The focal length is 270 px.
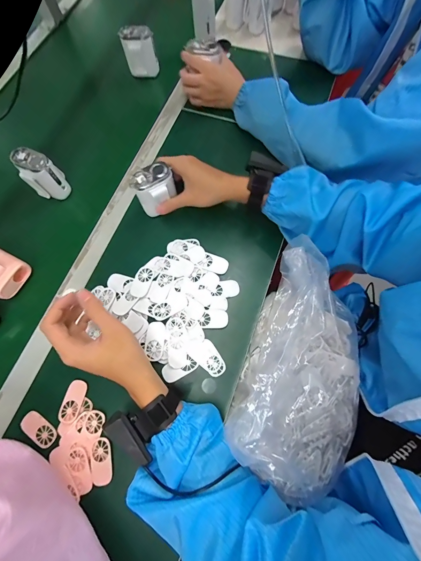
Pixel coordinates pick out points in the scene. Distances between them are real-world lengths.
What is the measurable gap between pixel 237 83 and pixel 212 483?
0.689 m

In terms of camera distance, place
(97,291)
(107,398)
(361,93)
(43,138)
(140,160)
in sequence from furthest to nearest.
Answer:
1. (43,138)
2. (361,93)
3. (140,160)
4. (97,291)
5. (107,398)

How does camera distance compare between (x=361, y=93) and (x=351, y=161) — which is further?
(x=361, y=93)

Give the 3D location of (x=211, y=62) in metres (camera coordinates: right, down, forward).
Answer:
(0.002, -0.433, 0.528)

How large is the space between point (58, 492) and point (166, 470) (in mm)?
136

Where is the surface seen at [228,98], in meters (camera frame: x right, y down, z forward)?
(0.038, -0.383, 0.560)

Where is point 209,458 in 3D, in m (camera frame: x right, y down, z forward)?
(-0.001, 0.215, 0.321)

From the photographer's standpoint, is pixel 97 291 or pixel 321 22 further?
pixel 321 22

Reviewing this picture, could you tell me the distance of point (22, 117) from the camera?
756 mm

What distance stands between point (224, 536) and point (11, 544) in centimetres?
21.1

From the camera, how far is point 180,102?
56.9cm

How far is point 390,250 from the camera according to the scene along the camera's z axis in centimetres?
34.7

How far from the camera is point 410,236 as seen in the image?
0.306m

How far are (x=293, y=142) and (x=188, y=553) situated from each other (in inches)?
23.68

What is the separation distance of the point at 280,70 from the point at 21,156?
61.9 cm

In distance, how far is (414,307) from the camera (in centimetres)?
26.6

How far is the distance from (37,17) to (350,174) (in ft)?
2.993

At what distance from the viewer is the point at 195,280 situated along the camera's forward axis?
0.451 m

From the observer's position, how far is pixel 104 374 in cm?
33.0

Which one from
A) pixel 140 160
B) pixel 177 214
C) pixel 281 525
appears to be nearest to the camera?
pixel 281 525

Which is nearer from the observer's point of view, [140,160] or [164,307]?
[164,307]

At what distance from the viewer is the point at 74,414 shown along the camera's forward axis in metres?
0.394

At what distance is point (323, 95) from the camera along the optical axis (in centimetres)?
64.6
